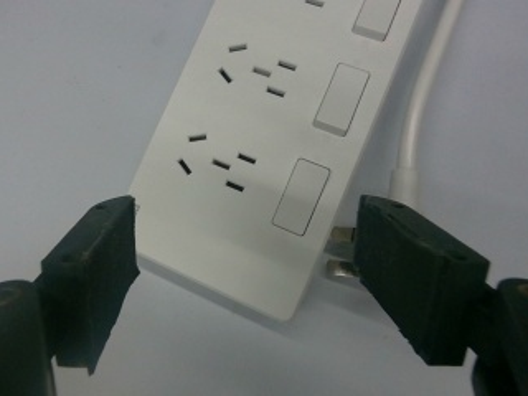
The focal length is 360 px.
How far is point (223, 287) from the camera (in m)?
0.146
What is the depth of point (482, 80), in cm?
16.2
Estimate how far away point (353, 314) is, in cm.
15.9
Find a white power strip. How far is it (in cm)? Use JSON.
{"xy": [241, 179], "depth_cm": 15.0}
